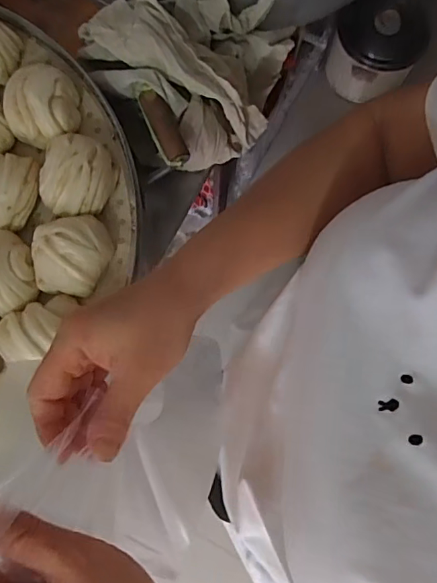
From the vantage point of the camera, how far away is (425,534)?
0.604 feet

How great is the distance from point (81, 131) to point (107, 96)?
58 millimetres

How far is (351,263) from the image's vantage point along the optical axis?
9.45 inches

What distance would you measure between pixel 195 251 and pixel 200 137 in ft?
1.09

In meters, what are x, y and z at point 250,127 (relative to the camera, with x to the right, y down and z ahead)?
(0.041, -0.222, 0.631)

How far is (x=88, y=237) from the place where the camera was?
528 millimetres

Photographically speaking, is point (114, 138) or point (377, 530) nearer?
point (377, 530)

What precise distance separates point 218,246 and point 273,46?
423 millimetres

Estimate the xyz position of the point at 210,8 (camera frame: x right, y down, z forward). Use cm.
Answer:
(-1.2, -37.2, 61.1)

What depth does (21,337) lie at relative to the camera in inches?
19.18

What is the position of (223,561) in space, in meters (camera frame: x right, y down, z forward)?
(0.003, 0.249, 0.439)

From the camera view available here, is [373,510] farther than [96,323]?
No

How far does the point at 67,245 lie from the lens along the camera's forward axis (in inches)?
20.38

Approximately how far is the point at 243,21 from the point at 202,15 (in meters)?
0.06

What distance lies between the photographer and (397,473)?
0.20 metres

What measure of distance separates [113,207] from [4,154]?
0.15 metres

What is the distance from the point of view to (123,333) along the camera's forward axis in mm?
279

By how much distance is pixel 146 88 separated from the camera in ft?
1.90

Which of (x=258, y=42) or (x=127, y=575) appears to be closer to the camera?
(x=127, y=575)

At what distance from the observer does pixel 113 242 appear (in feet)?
1.82

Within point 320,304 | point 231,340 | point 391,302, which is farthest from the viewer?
point 231,340

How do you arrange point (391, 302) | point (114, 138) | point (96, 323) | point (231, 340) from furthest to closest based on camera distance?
point (114, 138)
point (231, 340)
point (96, 323)
point (391, 302)

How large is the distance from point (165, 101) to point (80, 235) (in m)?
0.20
